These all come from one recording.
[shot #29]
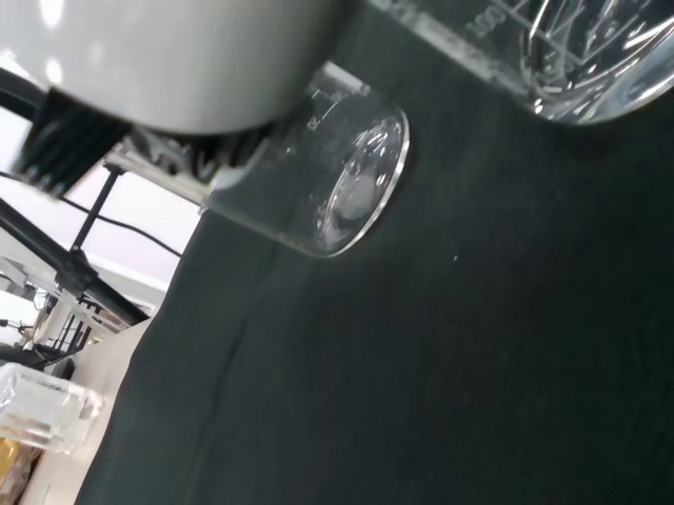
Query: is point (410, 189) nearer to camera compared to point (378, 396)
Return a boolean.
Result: false
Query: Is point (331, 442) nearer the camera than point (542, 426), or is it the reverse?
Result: point (542, 426)
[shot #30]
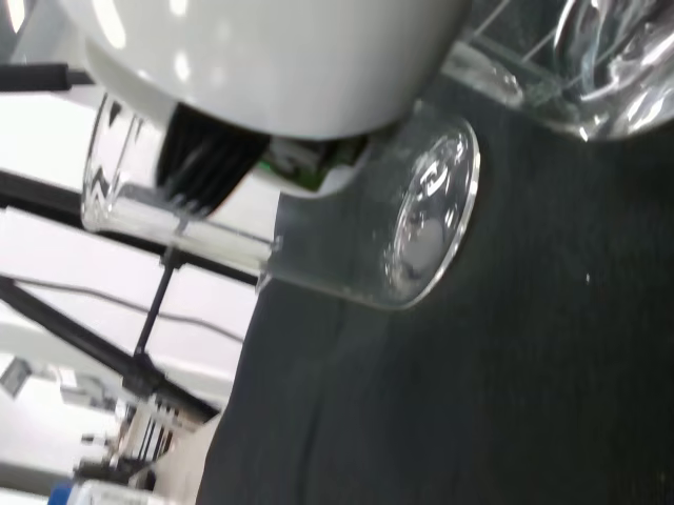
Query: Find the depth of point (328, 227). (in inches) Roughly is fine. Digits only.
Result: 8
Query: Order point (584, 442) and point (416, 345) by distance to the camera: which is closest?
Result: point (584, 442)
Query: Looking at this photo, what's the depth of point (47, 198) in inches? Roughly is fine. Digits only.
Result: 31
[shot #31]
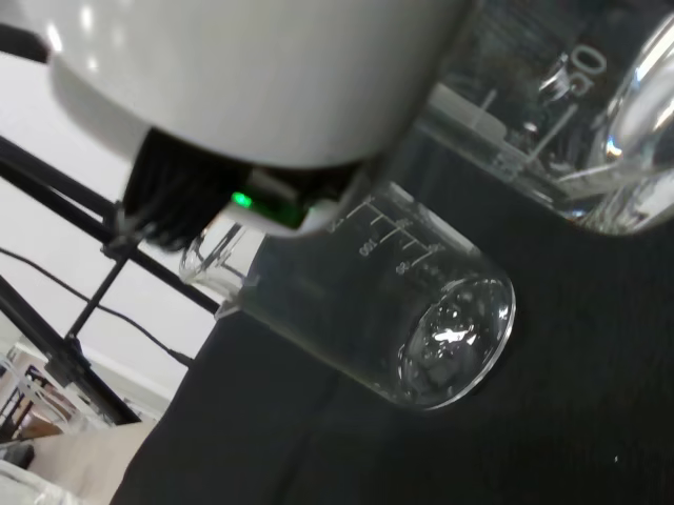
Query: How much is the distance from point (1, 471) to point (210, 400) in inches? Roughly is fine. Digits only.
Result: 10
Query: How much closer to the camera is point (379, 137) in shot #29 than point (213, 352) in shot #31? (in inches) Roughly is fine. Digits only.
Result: 9
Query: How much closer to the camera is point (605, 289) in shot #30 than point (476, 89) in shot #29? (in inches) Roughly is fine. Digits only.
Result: 3
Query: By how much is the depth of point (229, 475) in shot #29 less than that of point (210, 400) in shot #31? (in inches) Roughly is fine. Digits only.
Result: 7
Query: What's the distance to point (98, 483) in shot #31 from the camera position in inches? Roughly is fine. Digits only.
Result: 21
